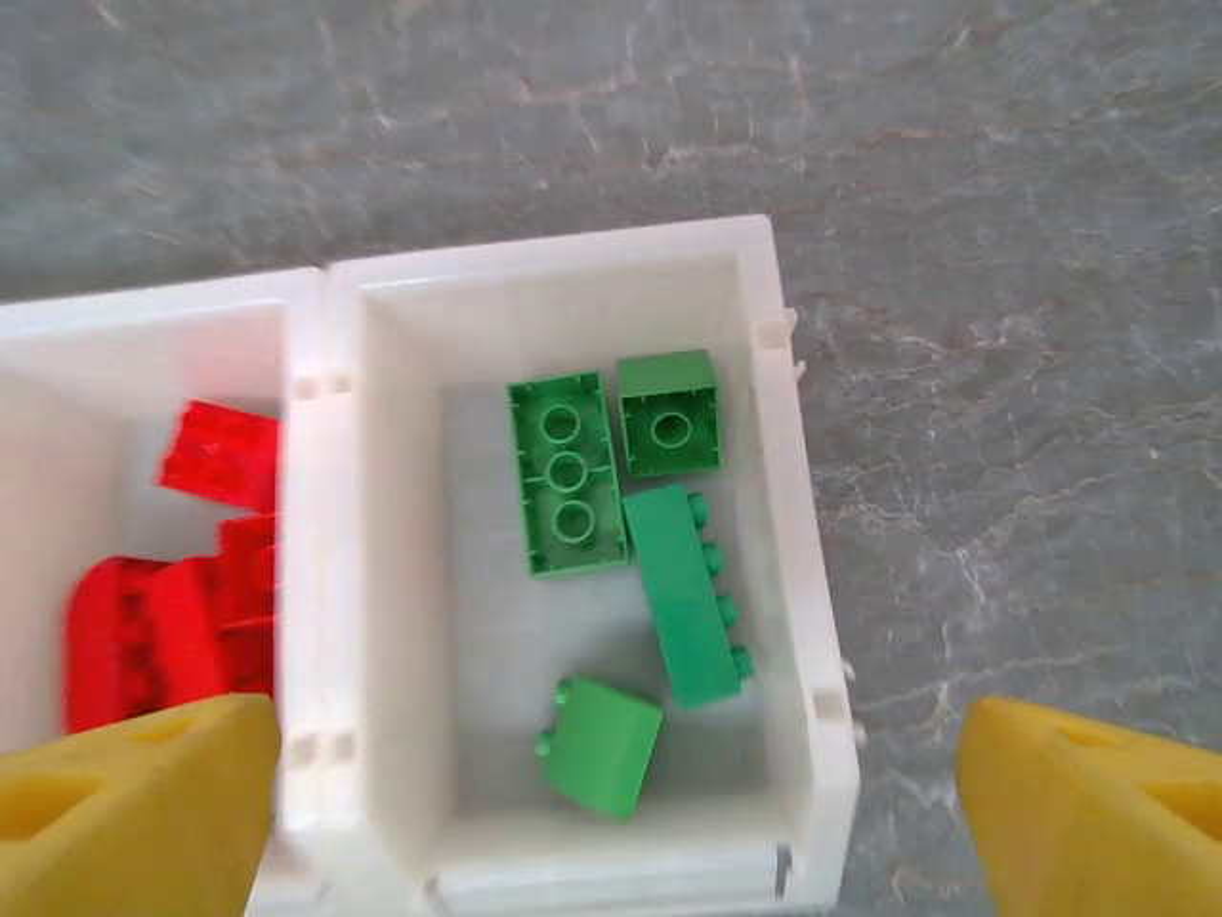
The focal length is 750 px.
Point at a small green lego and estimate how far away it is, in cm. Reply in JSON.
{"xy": [596, 753], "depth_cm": 21.0}
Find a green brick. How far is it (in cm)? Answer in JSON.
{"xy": [669, 390], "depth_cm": 23.3}
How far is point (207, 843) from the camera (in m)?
0.078
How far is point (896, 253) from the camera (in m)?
0.276
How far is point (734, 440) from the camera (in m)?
0.231
